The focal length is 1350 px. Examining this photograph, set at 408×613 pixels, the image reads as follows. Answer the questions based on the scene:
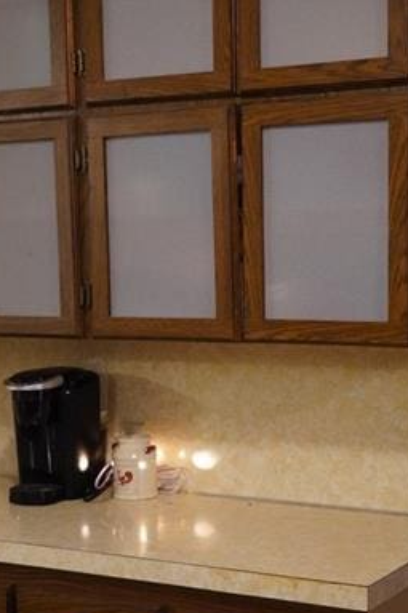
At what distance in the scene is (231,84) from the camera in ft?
9.21

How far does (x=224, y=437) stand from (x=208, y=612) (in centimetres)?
70

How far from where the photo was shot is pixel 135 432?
10.9 feet

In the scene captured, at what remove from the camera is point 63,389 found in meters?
3.17

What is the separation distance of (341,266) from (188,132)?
45cm

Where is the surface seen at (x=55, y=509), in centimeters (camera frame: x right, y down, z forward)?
(-35, 47, 310)

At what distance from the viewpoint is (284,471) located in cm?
313

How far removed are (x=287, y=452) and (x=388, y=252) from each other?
26.1 inches

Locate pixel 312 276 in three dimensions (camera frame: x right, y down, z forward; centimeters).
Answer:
(22, -6, 276)

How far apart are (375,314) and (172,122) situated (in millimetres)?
606

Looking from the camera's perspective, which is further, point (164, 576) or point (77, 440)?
point (77, 440)

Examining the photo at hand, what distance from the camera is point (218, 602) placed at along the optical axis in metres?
2.56

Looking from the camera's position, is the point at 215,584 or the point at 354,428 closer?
the point at 215,584

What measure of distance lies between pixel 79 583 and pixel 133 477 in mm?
464

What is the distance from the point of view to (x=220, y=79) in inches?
111

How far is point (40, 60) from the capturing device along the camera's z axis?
3040 mm

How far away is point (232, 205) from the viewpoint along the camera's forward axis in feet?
9.25

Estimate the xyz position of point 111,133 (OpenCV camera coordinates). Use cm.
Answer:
(-20, -37, 297)

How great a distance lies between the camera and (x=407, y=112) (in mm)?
2632

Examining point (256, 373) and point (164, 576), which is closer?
point (164, 576)

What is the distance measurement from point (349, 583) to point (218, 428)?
87 centimetres
